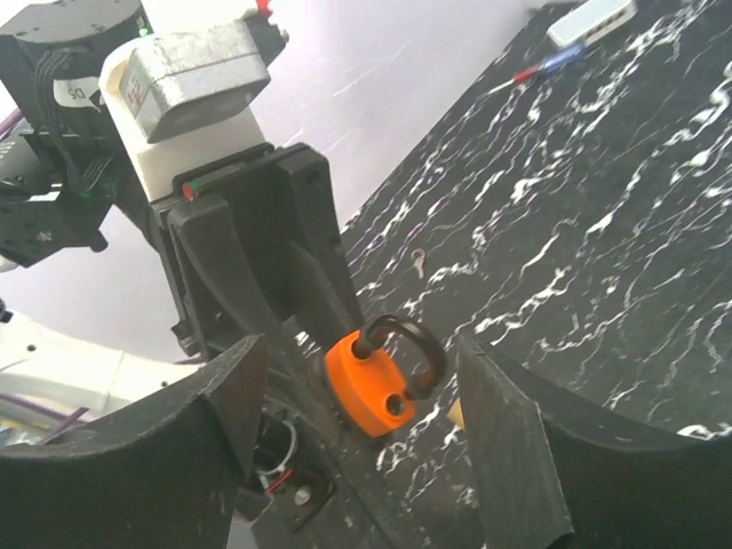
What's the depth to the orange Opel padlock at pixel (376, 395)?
19.7 centimetres.
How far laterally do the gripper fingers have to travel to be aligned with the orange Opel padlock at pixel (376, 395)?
Right 0.5 centimetres.
